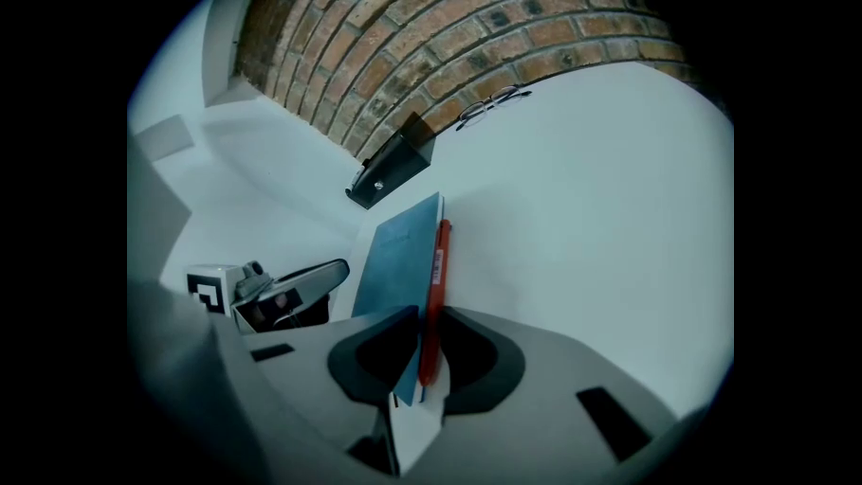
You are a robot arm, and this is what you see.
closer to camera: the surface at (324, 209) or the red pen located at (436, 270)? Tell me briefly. The red pen located at (436, 270), by the look of it.
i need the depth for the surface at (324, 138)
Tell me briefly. 32.4 cm, roughly.
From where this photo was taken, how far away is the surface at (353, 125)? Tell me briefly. That's 30.1 cm.
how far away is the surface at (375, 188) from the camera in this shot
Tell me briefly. 31.5 cm from the camera.
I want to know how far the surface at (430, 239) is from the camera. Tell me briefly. 14.6 cm, roughly.
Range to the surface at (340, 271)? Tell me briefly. Estimated at 14.8 cm.
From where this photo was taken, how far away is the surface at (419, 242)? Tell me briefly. Somewhere near 15.1 cm.
